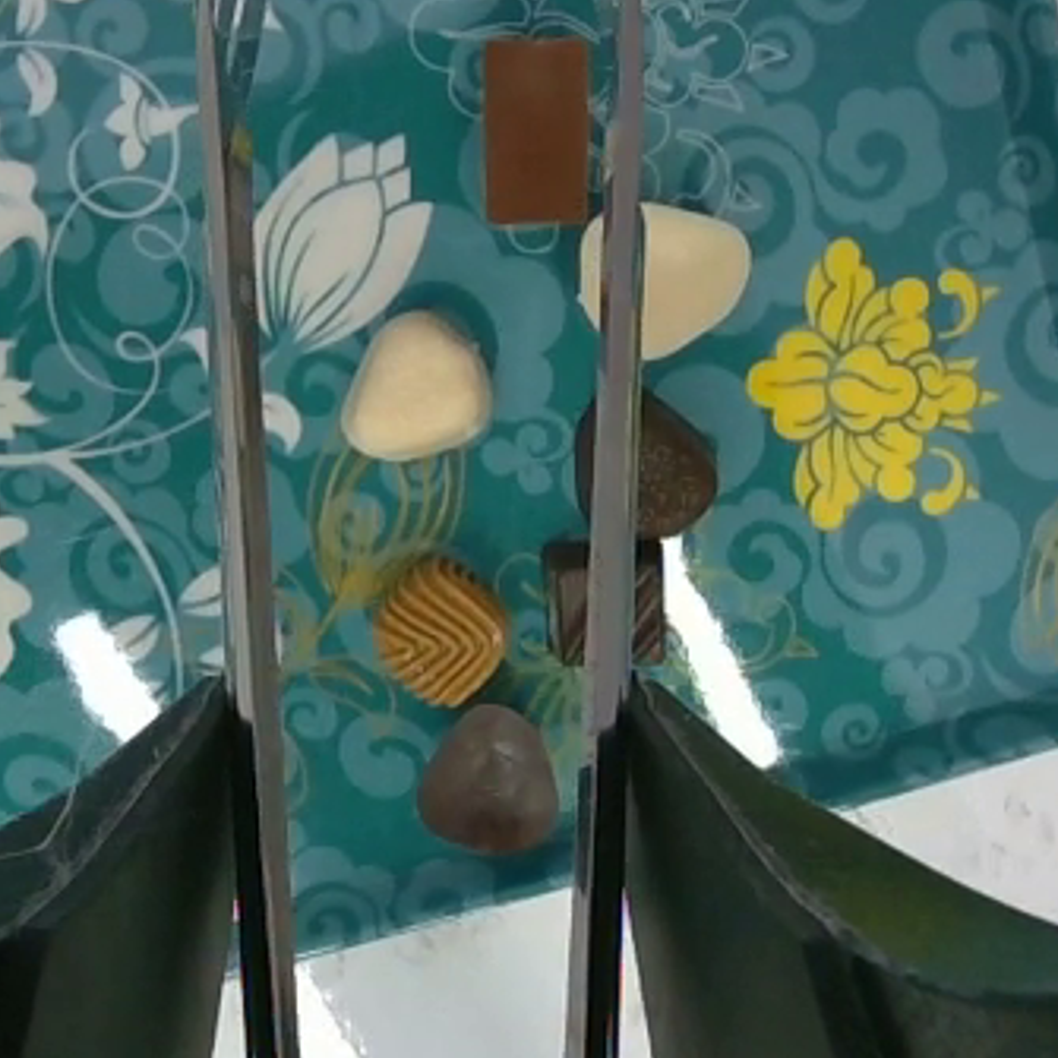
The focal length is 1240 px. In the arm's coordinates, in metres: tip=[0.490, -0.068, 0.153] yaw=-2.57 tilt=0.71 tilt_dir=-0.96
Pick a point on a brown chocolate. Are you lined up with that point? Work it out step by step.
Brown chocolate: pixel (535, 77)
Spot straight below the gripper: (451, 537)
Offset right in the image ~ 0.017 m
Offset up in the image ~ 0.095 m
Image right, in the arm's axes = (cos(yaw), sin(yaw)) = (cos(-2.57), sin(-2.57)) = (-0.841, -0.541)
Image up, in the arm's axes = (-sin(yaw), cos(yaw)) = (0.541, -0.841)
Move = offset right * image right + offset up * image up = 0.017 * (-0.841, -0.541) + 0.095 * (0.541, -0.841) = (0.037, -0.089) m
Goal = tip + move = (0.490, -0.068) + (0.037, -0.089) = (0.527, -0.157) m
Length of the move = sqrt(0.037**2 + (-0.089)**2) = 0.096 m
Lined up (within 0.02 m)? 0.096 >= 0.02, so no
